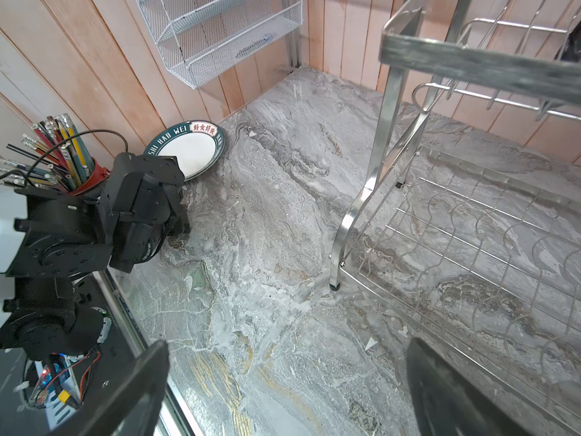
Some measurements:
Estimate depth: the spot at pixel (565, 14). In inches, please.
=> 14.9
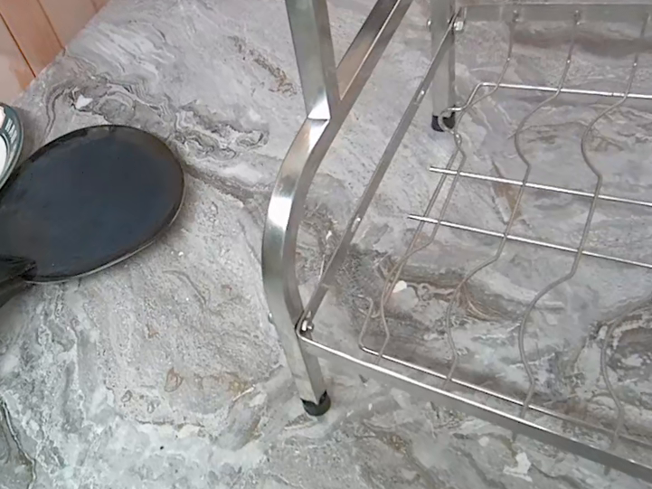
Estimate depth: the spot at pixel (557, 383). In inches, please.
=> 14.5
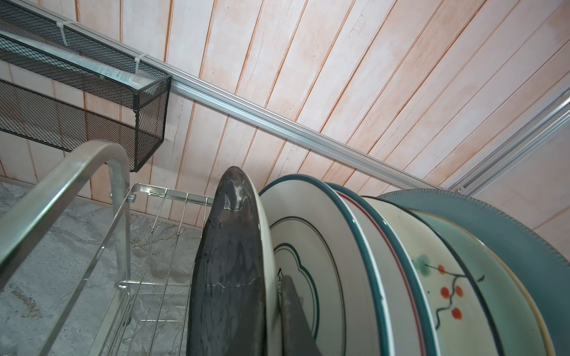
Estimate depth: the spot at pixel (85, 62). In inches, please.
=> 11.1
